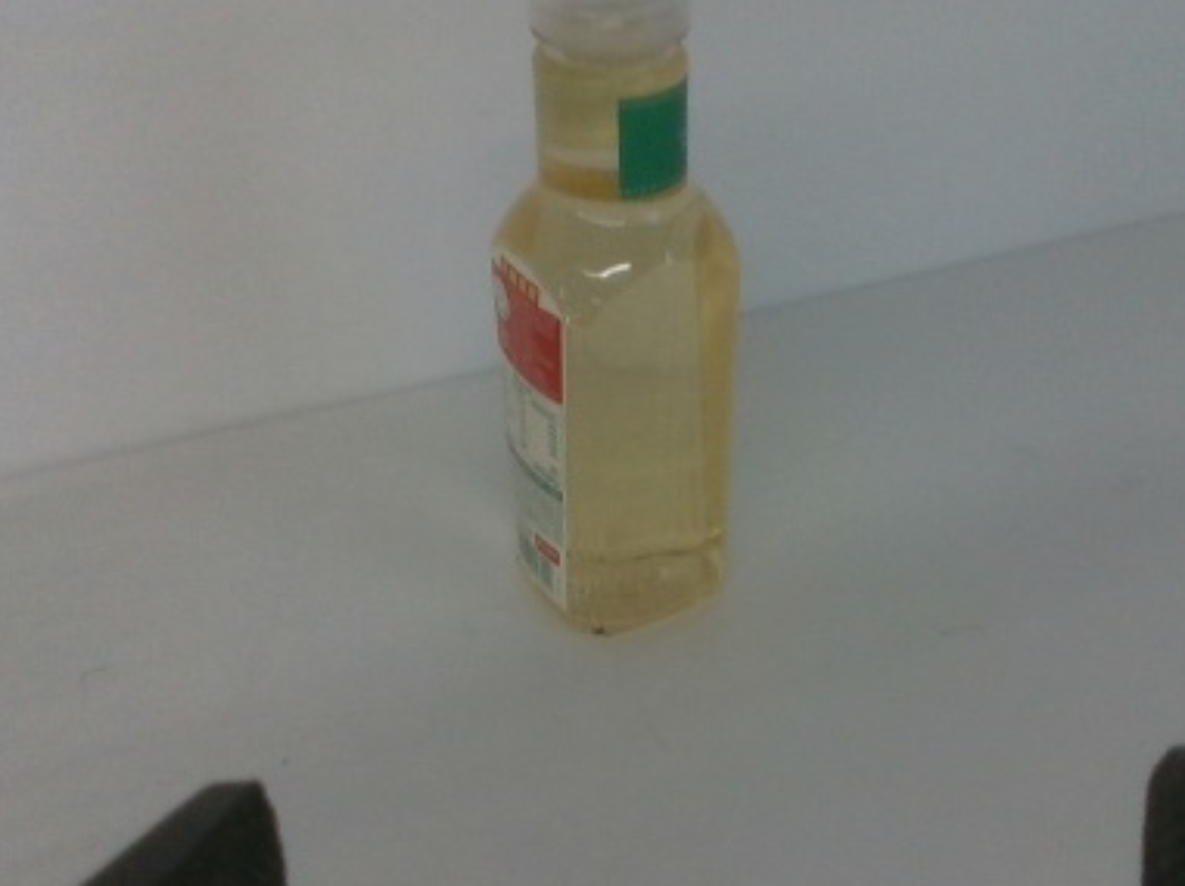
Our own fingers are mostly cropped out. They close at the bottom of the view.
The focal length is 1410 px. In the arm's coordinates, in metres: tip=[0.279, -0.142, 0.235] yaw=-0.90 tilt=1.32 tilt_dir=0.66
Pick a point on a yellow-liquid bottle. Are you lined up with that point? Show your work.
Yellow-liquid bottle: at (614, 318)
Where the gripper would land, going straight down: below the image
Offset right in the image ~ -0.017 m
Offset up in the image ~ 0.265 m
Image right, in the arm's axes = (cos(yaw), sin(yaw)) = (cos(-0.90), sin(-0.90)) = (0.622, -0.783)
Image up, in the arm's axes = (-sin(yaw), cos(yaw)) = (0.783, 0.622)
Move = offset right * image right + offset up * image up = -0.017 * (0.622, -0.783) + 0.265 * (0.783, 0.622) = (0.197, 0.178) m
Target = tip + move = (0.279, -0.142) + (0.197, 0.178) = (0.476, 0.036) m
Distance to move = sqrt(0.197**2 + 0.178**2) = 0.266 m
Lined up (within 0.02 m)? 0.266 >= 0.02, so no
